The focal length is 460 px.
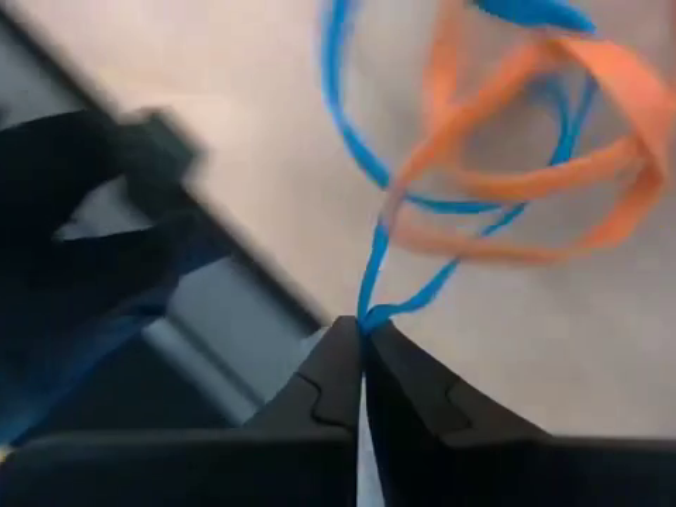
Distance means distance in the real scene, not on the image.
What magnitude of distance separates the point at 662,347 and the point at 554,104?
0.242ft

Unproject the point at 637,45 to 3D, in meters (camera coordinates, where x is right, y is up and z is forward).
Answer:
(0.060, 0.042, 0.093)

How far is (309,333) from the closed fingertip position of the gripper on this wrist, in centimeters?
8.8

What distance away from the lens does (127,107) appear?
168 mm

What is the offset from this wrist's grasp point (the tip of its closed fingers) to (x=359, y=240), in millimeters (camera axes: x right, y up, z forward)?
(0, 24, 43)

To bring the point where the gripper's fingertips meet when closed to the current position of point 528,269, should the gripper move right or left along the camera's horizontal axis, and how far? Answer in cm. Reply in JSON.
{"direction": "right", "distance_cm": 4.7}

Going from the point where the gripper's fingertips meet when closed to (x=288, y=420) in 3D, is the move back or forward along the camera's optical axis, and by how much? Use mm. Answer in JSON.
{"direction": "back", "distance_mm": 51}

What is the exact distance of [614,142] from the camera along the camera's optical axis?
0.101 m

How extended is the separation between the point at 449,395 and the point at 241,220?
4.81 inches

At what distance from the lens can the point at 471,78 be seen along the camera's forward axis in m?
0.109

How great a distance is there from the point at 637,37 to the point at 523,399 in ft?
0.376

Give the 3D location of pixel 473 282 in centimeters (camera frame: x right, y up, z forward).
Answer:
(4.2, -0.9, 14.1)

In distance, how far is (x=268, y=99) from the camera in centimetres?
13.8

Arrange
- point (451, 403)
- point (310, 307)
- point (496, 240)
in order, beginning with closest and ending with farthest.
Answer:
point (451, 403) < point (496, 240) < point (310, 307)

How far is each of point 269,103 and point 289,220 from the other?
0.041 metres

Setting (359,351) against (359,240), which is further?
(359,240)

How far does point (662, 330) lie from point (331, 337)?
0.092 m

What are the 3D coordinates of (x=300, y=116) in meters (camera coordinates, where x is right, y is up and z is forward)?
(-0.011, 0.041, 0.137)

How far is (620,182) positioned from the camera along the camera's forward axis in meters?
0.106

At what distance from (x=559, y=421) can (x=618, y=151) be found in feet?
0.323

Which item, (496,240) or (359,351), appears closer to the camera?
(359,351)

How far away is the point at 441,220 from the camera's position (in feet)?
0.439

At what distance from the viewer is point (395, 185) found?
135 mm

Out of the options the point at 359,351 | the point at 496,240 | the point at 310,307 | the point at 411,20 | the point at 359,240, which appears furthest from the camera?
the point at 310,307

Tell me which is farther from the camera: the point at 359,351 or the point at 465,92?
the point at 465,92

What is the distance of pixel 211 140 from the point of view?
15.7 cm

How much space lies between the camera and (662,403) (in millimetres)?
134
